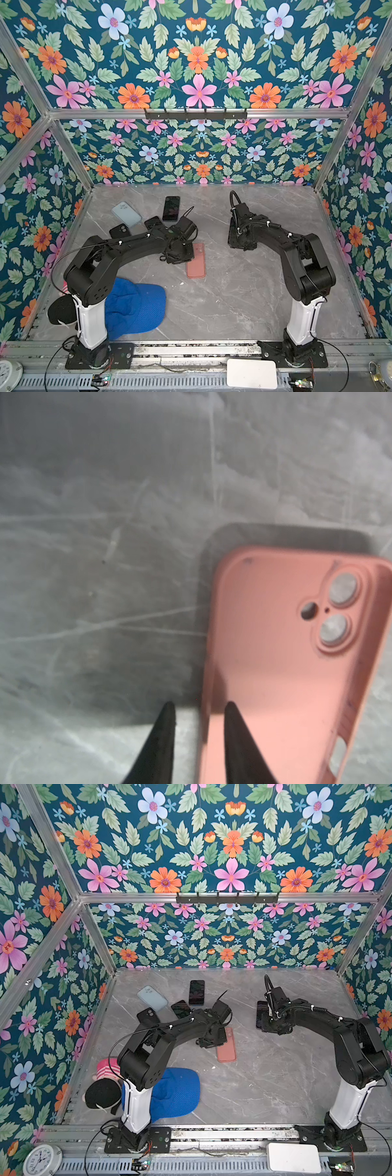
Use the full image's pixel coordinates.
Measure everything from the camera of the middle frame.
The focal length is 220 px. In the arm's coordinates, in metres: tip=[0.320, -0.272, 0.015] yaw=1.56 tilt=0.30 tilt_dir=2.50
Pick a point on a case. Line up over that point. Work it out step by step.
Case: at (291, 663)
Going straight down, the gripper lands at: (198, 712)
Gap right in the picture ≈ 0.042 m
Gap up in the picture ≈ 0.018 m
Picture right, in the arm's axes = (cos(yaw), sin(yaw)) = (cos(1.56), sin(1.56)) = (0.011, 1.000)
Picture up, in the arm's axes = (-sin(yaw), cos(yaw)) = (-1.000, 0.011)
Move = gap right × picture right + gap up × picture up = 0.042 × (0.011, 1.000) + 0.018 × (-1.000, 0.011) = (-0.018, 0.042) m
Target = tip + move = (0.320, -0.272) + (-0.018, 0.042) = (0.302, -0.230) m
Length of the move = √((-0.018)² + 0.042²) = 0.046 m
Lined up to begin with (within 0.02 m)? 0.046 ≥ 0.02, so no
